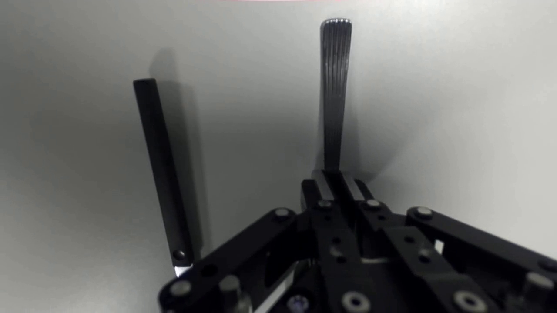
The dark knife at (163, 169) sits 0.177 meters from the camera.
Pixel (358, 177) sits 0.182 meters from the camera.
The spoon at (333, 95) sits 0.165 meters from the camera.
